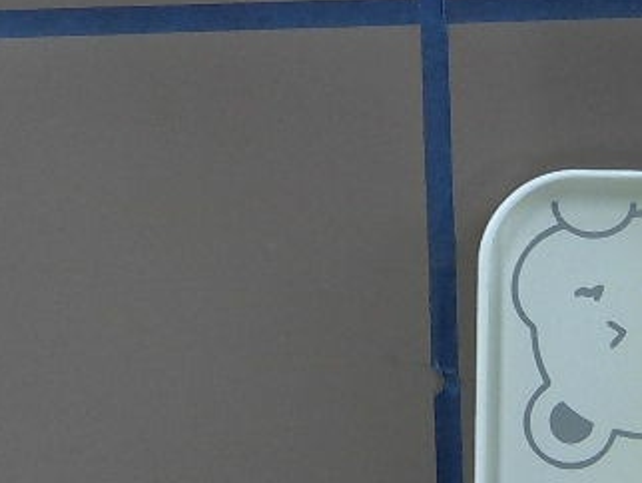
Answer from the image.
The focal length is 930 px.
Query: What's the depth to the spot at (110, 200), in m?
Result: 0.339 m
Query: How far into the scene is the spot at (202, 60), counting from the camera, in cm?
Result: 33.7 cm
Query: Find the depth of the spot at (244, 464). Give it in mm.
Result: 346 mm
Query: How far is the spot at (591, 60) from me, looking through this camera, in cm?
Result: 34.3 cm
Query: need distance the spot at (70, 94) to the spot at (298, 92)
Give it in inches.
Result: 3.3 in
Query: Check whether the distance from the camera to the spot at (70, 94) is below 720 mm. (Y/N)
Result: Y
